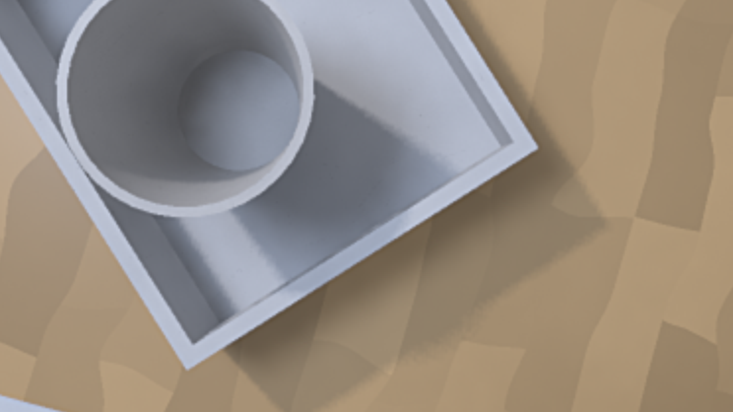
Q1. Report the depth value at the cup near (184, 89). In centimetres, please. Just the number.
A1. 33.2

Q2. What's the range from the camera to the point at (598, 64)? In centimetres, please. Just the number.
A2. 33.1

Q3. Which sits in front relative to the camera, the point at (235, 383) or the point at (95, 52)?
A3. point at (95, 52)

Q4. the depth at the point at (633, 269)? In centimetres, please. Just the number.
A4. 33.3

